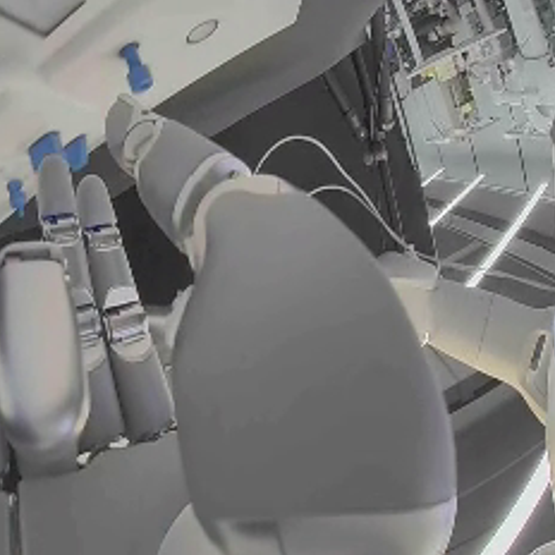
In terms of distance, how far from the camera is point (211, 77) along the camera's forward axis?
0.956ft

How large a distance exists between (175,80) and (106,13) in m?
0.13

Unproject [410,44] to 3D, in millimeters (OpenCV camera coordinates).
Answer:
(1396, -1740, 2789)

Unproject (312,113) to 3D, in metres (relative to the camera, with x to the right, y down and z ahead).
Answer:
(0.090, -0.297, 0.717)

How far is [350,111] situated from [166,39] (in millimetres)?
616

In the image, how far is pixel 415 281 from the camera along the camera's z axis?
48.7cm

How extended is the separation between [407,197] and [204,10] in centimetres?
146.7

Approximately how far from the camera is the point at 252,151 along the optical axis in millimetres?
700

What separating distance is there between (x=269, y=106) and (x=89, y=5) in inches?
24.39

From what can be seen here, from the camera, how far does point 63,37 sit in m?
0.10

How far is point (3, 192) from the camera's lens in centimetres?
21.1

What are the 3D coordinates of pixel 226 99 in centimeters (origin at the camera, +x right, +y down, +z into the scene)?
(-6.5, -19.9, 42.2)

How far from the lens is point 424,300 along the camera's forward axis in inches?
19.04

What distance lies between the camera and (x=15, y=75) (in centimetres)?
10.0

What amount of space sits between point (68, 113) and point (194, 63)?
106mm

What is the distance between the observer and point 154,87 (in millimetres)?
218

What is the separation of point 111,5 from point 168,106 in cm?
20.5

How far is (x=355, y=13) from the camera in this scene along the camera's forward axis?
34.5 cm

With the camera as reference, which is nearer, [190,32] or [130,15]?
[130,15]
